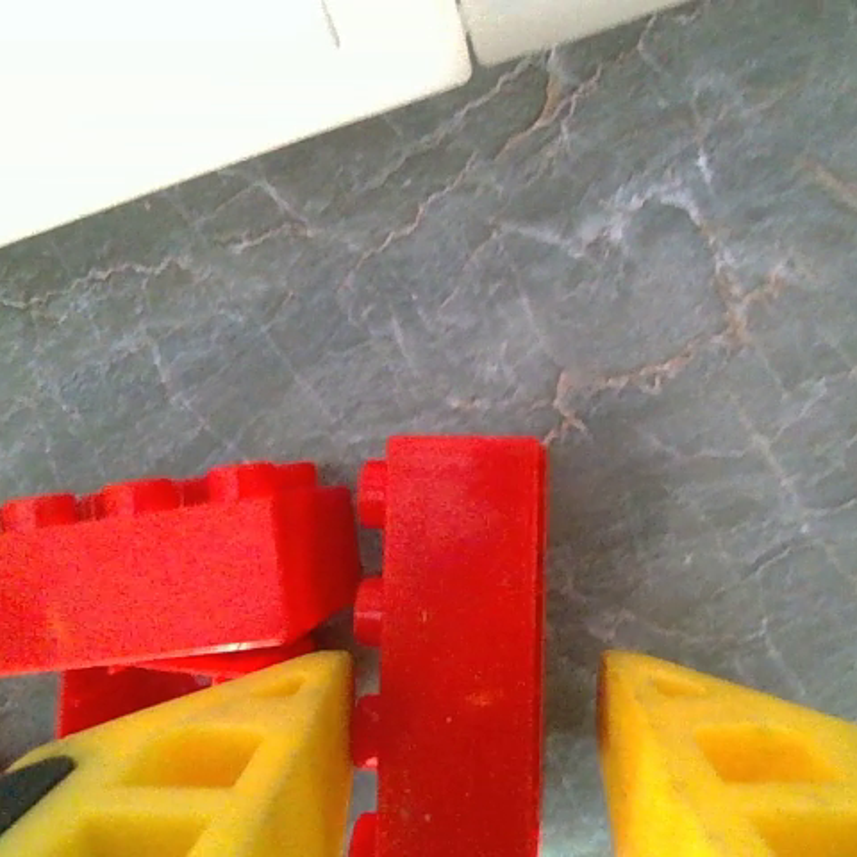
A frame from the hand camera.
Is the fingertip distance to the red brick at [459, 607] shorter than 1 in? yes
